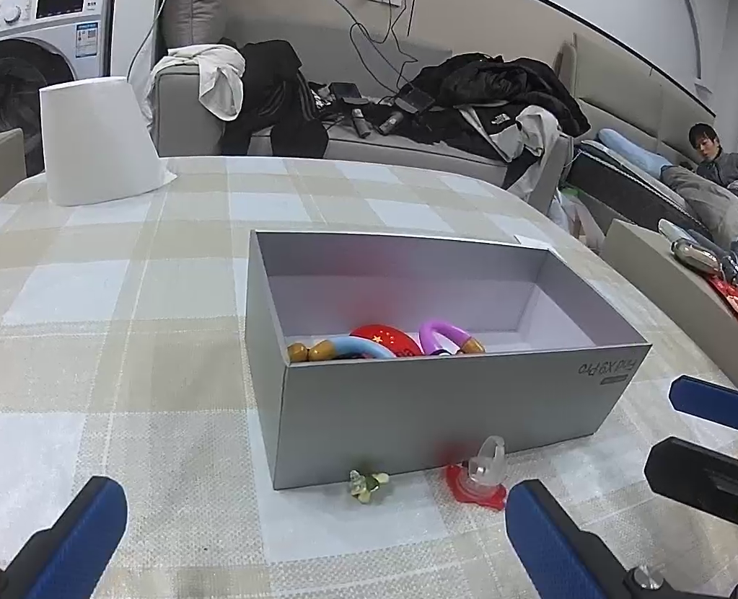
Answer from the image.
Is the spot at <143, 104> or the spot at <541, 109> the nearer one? spot at <143, 104>
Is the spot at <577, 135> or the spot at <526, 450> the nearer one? spot at <526, 450>
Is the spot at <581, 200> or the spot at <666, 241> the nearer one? spot at <666, 241>
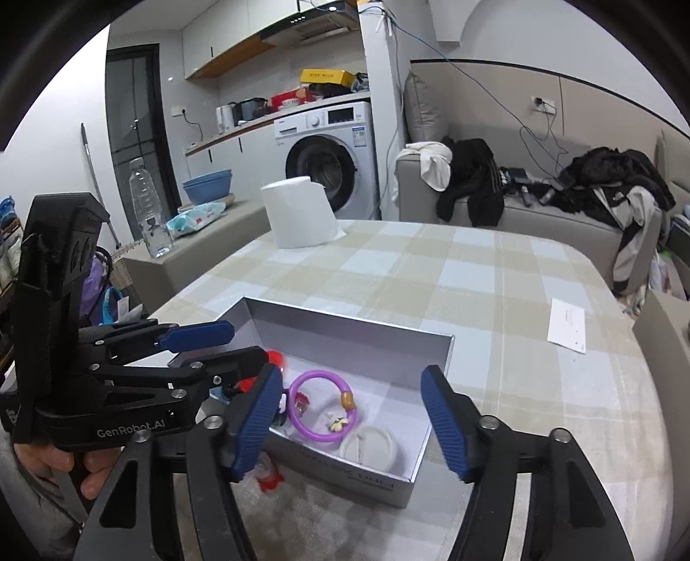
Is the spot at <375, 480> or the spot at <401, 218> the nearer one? spot at <375, 480>
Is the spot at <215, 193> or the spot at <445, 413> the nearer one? spot at <445, 413>
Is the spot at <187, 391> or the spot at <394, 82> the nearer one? spot at <187, 391>
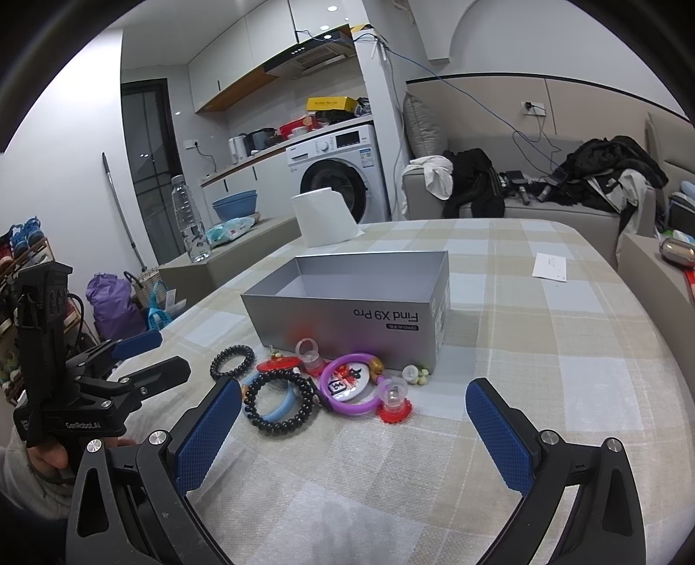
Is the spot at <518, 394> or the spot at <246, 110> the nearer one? spot at <518, 394>
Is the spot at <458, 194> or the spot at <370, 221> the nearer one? spot at <458, 194>
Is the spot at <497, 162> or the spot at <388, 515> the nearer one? spot at <388, 515>
